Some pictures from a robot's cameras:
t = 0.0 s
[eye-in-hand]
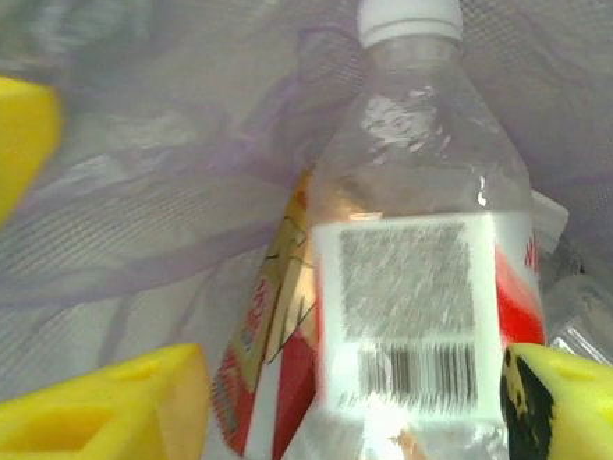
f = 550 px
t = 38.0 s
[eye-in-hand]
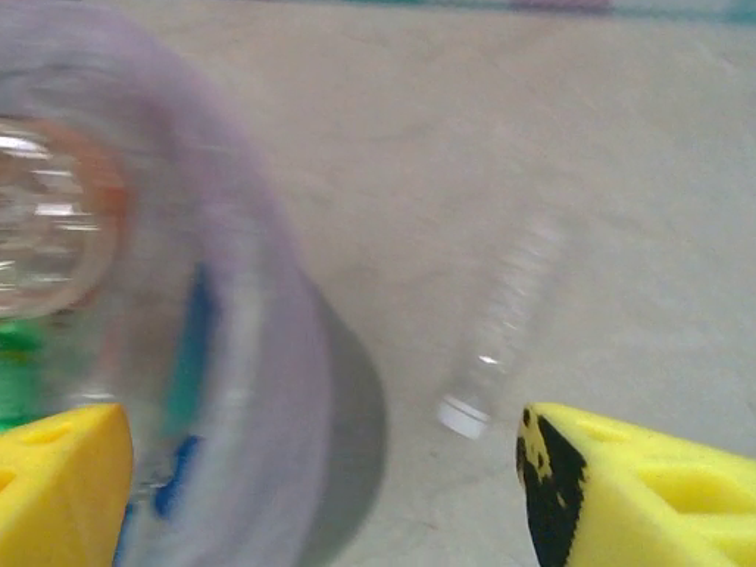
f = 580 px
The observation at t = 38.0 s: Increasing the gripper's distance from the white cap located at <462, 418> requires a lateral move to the left.
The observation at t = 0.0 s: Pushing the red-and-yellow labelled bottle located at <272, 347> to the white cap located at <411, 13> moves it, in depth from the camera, closer
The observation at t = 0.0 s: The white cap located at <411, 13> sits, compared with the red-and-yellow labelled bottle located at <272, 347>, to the right in the photo.
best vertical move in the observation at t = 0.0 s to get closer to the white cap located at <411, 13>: up
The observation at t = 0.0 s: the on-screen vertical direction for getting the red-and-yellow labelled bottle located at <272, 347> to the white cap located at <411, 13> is up
